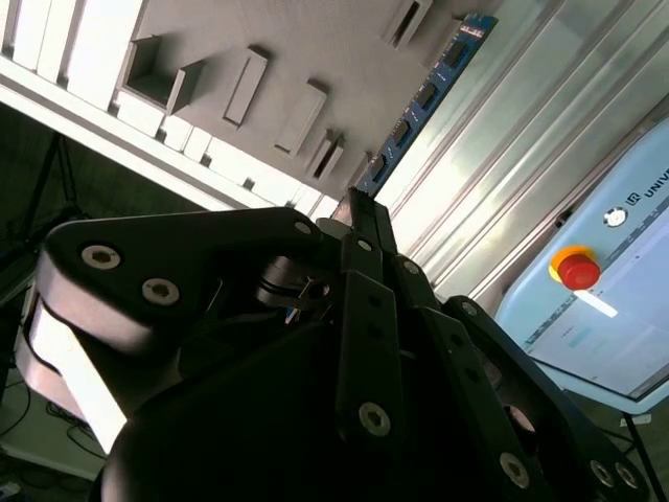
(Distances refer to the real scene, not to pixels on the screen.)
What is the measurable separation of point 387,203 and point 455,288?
4.51 inches

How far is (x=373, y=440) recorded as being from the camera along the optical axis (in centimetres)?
6.2

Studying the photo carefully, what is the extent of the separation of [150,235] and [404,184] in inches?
11.28

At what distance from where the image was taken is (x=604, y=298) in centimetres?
36.6

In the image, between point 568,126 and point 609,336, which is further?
point 609,336

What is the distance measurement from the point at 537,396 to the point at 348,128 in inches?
10.14

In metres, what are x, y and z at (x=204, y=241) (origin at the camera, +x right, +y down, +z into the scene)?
(-0.028, -0.002, 0.089)

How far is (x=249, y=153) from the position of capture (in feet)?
1.089

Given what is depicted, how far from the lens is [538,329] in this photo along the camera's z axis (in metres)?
0.385

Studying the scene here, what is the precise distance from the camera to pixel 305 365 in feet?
0.250

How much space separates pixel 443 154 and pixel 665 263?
21.3 cm

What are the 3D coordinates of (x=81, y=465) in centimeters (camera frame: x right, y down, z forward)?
(-110.9, 95.6, 179.9)

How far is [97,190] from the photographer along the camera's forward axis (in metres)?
1.205

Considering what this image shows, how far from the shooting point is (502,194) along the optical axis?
35.0 cm

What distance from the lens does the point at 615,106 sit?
12.25 inches

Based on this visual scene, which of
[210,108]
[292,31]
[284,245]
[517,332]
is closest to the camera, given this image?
[284,245]

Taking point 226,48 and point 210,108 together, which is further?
point 210,108

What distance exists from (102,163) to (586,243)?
1.211 metres

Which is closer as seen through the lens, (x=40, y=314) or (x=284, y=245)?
(x=40, y=314)

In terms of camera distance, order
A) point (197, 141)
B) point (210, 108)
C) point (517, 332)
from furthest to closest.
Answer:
point (517, 332)
point (197, 141)
point (210, 108)

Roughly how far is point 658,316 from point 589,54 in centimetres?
24.8

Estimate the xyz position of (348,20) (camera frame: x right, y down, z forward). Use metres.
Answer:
(0.011, -0.156, 0.280)

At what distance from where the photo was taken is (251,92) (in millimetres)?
299
